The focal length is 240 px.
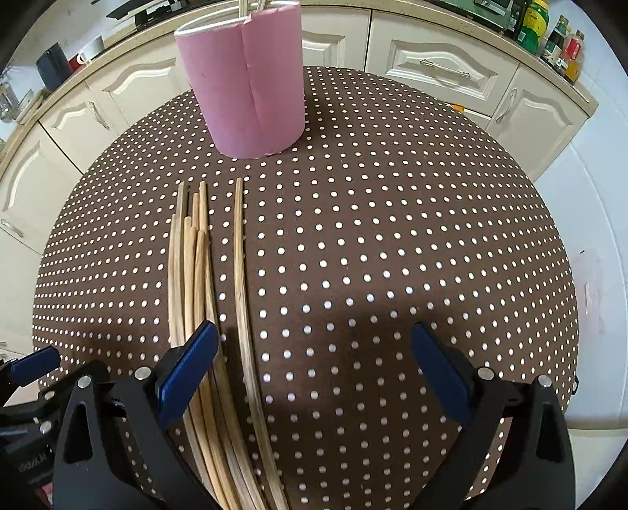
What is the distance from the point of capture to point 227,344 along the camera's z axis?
0.397 feet

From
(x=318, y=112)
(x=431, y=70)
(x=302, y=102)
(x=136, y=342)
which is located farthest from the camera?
(x=431, y=70)

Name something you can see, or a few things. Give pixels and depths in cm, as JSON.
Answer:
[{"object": "round dotted bench", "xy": [392, 255], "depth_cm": 14.0}, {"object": "pink cup", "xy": [245, 78], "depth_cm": 10.7}]

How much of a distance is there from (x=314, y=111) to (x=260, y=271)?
154 mm

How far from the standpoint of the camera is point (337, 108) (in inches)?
7.68

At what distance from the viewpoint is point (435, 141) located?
179 mm

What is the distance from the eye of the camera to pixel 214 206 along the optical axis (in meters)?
0.155

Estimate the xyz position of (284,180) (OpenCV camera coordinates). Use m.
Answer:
(-0.020, -0.052, 0.161)

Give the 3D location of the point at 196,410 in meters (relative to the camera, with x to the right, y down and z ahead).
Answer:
(-0.065, 0.086, 0.102)

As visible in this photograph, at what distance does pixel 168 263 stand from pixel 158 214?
1.84 inches

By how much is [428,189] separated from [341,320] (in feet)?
0.370

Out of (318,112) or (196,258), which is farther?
(318,112)

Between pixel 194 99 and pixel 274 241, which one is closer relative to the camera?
pixel 274 241

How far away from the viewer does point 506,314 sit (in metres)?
0.122

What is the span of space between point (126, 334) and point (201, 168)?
5.38 inches

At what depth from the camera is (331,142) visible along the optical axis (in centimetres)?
17.5

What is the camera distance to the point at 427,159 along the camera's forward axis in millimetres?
170

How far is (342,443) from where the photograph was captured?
10.0 centimetres
